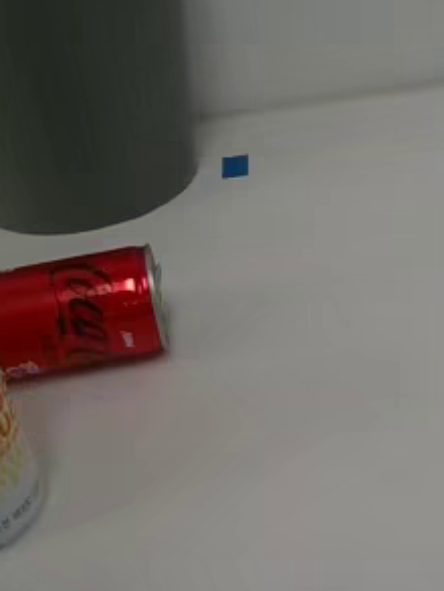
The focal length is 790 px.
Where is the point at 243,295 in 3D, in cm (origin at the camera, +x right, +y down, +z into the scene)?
(1.1, 0.0, 42.6)

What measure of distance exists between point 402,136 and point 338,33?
11.1 cm

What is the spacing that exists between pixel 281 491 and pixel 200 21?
427 mm

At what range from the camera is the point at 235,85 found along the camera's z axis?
2.124ft

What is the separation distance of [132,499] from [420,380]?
0.444 feet

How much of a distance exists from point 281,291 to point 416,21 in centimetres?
32.0

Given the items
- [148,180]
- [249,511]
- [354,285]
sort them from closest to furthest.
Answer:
[249,511], [354,285], [148,180]

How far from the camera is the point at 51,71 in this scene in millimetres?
460

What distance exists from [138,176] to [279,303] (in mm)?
154

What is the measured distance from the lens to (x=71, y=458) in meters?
0.337

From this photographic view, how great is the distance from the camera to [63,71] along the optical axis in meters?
0.462

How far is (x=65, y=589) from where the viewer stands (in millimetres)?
280

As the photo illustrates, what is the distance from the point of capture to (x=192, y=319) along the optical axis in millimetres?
414

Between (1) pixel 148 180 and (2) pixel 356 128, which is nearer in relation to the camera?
(1) pixel 148 180

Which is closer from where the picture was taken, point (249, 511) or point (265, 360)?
point (249, 511)

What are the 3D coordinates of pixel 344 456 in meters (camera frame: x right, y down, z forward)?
(0.049, 0.064, 0.315)

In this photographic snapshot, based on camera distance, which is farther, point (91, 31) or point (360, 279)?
point (91, 31)

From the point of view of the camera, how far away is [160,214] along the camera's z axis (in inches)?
20.68

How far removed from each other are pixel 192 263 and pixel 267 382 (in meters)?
0.124

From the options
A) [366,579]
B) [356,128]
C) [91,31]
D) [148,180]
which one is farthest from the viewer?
[356,128]

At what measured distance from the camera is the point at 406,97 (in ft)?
2.103

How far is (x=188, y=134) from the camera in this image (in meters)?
0.546

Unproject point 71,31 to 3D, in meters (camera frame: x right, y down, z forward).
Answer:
(-0.085, -0.150, 0.450)
